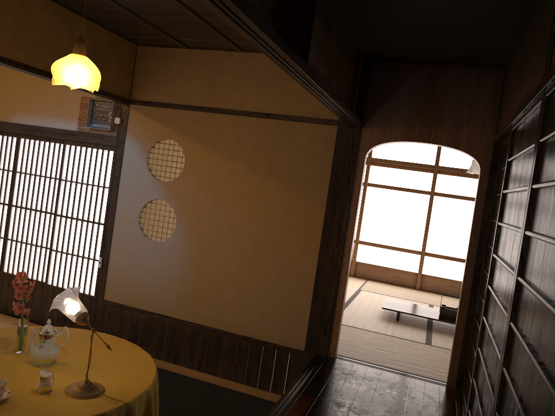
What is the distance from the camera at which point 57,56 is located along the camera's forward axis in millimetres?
3915

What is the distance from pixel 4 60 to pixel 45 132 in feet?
6.06

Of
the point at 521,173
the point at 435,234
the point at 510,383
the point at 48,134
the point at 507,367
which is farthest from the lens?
the point at 435,234

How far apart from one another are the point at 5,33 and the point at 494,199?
3.83 metres

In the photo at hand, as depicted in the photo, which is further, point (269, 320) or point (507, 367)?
point (269, 320)

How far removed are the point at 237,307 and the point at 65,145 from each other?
254cm

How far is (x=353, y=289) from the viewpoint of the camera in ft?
24.0

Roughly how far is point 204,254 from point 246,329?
2.62 ft

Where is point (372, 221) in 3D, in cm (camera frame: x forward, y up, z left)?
(1232, -35, -239)

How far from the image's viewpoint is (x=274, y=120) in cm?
441

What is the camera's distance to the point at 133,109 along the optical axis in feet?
16.0

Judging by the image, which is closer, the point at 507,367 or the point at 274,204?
the point at 507,367

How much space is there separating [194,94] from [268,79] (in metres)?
0.76

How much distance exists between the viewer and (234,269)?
4545mm

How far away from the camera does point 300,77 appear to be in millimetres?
2494

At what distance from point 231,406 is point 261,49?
3.07 m

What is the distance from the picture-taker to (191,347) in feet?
15.3

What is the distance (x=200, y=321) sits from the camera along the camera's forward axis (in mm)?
4657

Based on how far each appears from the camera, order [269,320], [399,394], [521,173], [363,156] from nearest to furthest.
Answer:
[521,173] < [399,394] < [363,156] < [269,320]

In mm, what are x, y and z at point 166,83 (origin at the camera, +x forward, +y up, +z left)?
(4750, 1220, 1085)

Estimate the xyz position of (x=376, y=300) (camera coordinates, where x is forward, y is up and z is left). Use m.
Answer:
(6.83, -1.29, -1.38)

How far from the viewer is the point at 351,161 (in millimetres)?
4184

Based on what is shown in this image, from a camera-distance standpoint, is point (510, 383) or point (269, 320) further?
point (269, 320)
